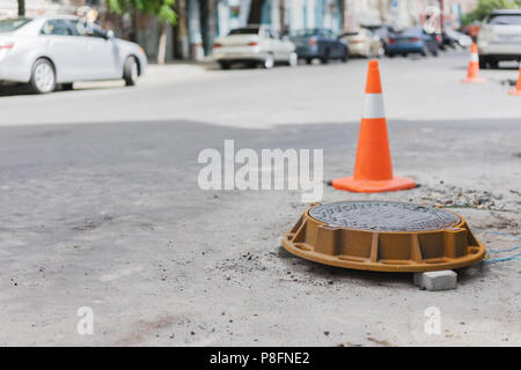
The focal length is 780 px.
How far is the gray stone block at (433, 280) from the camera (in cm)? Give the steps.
Edges: (413, 282), (457, 279)
Real span ≈ 18.8 cm
Span in pixels = √((457 - 413)² + (282 - 279)²) = 44 px
Depth = focal length · real span / span in pixels = 780 · 18.8 / 44 = 333.3 cm
